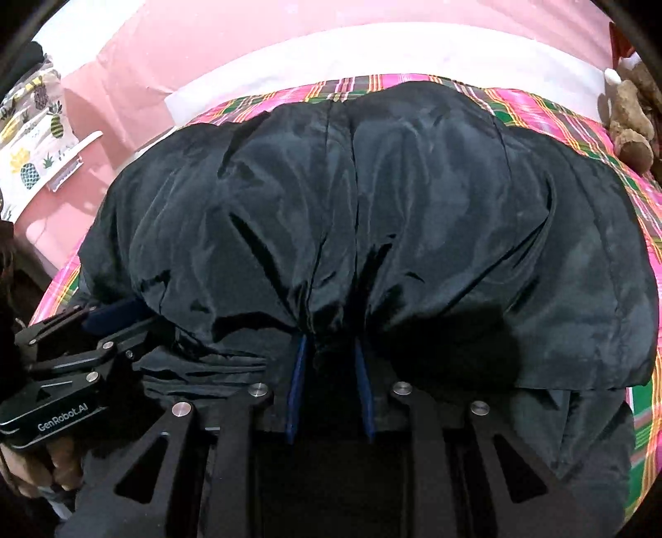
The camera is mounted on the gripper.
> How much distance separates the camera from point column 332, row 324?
107 mm
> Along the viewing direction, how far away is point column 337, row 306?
102 mm
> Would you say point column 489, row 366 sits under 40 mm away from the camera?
No
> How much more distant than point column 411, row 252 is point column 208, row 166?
23 mm
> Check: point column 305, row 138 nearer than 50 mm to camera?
No
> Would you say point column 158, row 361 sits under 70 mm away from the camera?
No
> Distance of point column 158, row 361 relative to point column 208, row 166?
114 mm
